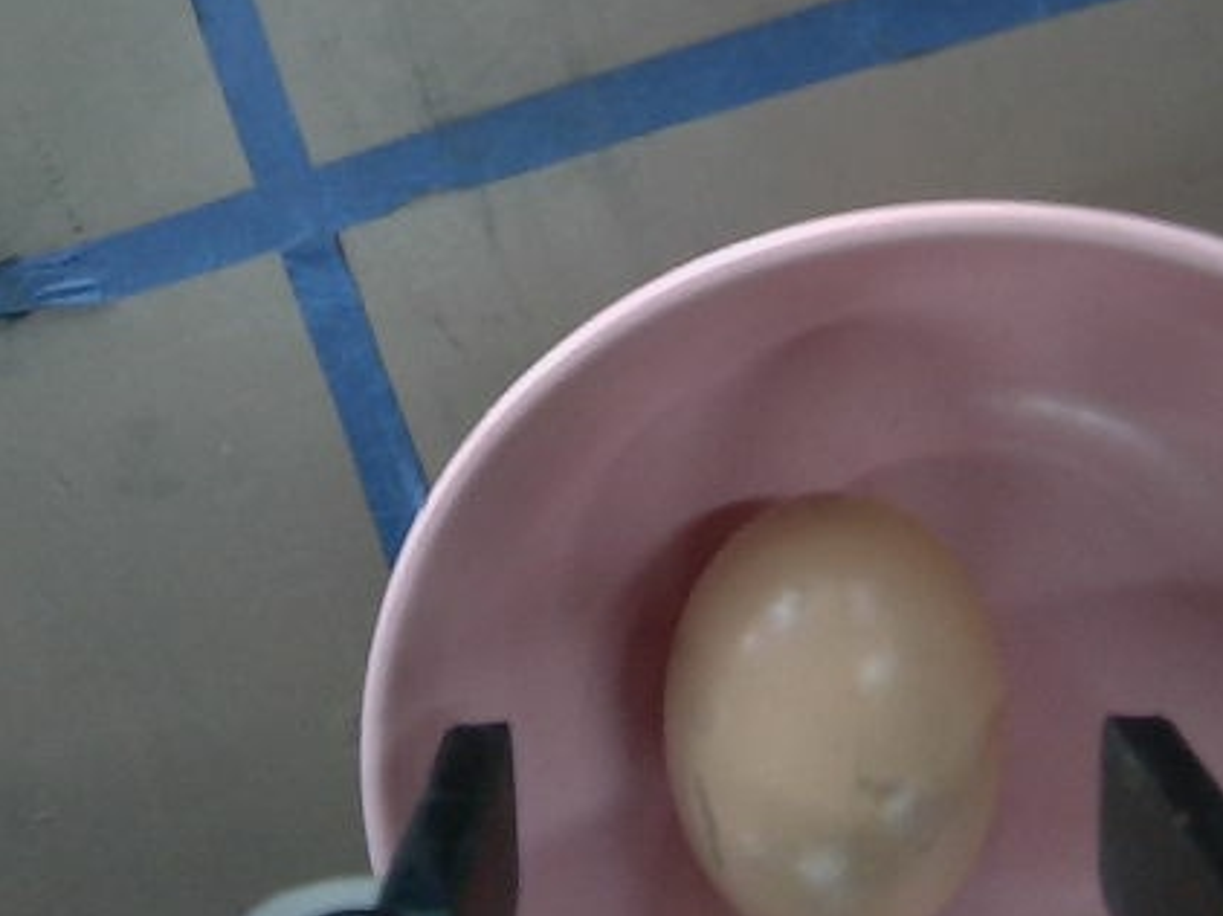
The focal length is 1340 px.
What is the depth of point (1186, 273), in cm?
12.2
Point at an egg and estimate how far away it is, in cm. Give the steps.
Position in the image: (836, 685)
Endpoints: (665, 726), (1001, 726)
Size in the image = 1001 - 665 = 336 px
Physical size ≈ 4.1 cm
Distance from the camera = focal length * physical size / size in the image = 1340 * 4.1 / 336 = 16.4 cm
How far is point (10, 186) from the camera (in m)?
0.213
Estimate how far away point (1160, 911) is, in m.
0.132
